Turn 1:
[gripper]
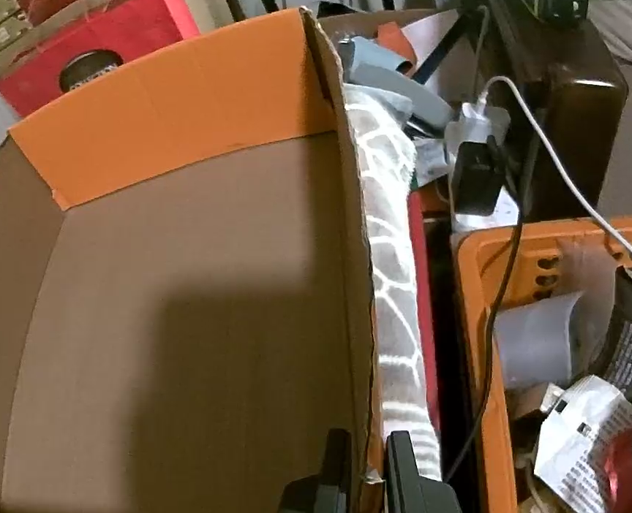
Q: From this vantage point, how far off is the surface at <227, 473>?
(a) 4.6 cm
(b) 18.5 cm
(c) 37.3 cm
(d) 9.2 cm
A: (b)
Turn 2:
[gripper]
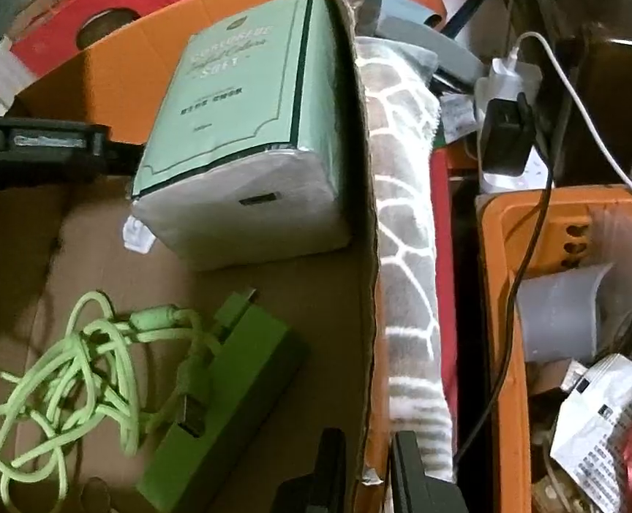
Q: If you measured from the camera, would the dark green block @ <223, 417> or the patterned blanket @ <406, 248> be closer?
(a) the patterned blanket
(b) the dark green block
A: (b)
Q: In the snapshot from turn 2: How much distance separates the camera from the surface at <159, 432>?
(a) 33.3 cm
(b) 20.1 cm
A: (b)
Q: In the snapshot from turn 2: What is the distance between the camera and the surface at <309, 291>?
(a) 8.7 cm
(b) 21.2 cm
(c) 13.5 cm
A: (b)
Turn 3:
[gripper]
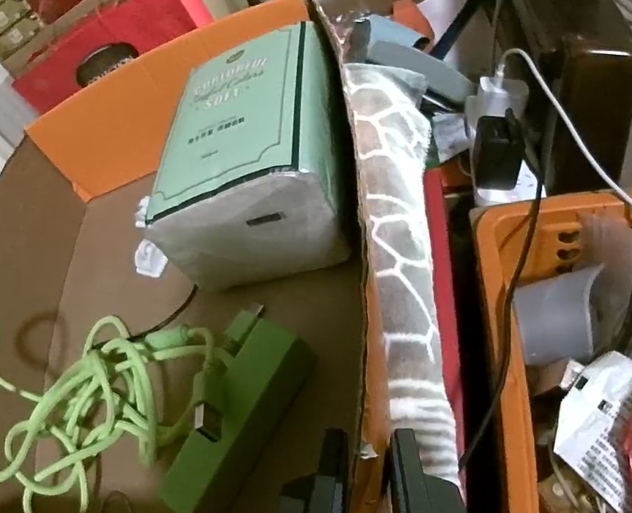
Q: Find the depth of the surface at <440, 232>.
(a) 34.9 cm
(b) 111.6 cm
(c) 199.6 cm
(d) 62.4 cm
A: (a)
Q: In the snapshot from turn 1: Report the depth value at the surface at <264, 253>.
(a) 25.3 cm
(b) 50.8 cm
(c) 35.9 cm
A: (a)
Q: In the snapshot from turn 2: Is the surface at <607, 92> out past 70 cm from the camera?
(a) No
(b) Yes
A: (a)
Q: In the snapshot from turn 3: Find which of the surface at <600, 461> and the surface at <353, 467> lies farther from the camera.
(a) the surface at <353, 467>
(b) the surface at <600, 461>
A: (b)
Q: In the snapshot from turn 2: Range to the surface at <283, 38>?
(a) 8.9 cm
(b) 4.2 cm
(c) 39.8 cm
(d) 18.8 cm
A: (d)
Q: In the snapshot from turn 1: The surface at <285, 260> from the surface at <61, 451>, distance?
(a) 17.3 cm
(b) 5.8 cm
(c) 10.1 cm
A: (a)
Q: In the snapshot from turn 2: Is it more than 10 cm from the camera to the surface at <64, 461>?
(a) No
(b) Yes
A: (b)
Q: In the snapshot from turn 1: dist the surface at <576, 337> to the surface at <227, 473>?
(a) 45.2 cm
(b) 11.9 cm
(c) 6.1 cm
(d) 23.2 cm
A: (d)
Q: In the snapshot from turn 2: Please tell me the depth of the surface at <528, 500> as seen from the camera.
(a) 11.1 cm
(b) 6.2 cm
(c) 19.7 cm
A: (c)
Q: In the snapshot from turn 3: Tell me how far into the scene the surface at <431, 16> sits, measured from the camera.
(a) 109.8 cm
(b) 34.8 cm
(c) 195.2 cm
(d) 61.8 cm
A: (d)
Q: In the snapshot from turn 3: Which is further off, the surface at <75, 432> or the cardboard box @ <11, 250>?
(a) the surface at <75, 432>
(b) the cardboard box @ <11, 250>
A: (b)
